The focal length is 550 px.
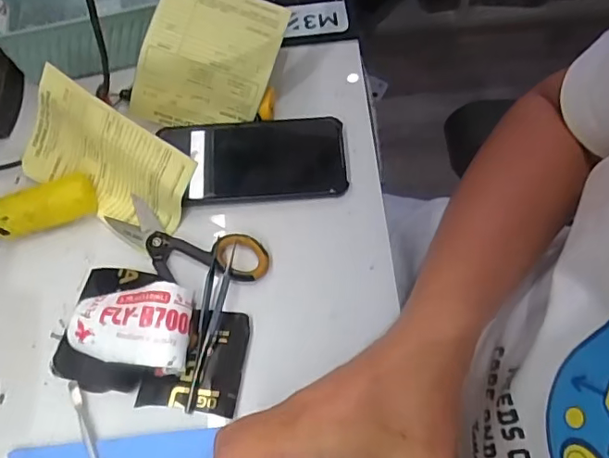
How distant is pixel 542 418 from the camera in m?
0.348

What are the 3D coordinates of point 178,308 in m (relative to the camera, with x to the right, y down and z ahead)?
(-0.090, 0.056, 0.393)

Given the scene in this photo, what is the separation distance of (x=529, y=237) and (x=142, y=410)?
29.4 centimetres

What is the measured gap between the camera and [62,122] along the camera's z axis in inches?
18.01

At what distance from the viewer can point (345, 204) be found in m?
0.461

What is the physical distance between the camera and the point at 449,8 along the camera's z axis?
1.635m

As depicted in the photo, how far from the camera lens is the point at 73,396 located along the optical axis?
0.394 metres

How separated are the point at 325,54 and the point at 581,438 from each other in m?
0.393

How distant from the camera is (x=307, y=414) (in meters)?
0.278

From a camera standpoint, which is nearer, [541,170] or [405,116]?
[541,170]

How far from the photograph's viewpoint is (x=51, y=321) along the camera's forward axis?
17.04 inches

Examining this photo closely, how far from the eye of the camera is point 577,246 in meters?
0.342

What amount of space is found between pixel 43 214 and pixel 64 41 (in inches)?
6.55

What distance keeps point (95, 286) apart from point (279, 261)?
148mm

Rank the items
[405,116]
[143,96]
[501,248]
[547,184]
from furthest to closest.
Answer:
1. [405,116]
2. [143,96]
3. [547,184]
4. [501,248]

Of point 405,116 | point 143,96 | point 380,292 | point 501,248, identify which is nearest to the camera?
point 501,248

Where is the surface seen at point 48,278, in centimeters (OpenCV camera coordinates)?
(-20.9, 4.0, 45.0)

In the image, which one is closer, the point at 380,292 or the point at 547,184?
the point at 547,184

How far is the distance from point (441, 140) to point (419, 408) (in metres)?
1.198

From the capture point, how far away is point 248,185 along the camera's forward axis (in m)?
0.461

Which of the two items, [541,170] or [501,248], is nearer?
[501,248]

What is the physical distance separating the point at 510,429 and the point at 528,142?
203mm

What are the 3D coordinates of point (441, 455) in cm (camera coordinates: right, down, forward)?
(6.7, 11.1, 27.2)
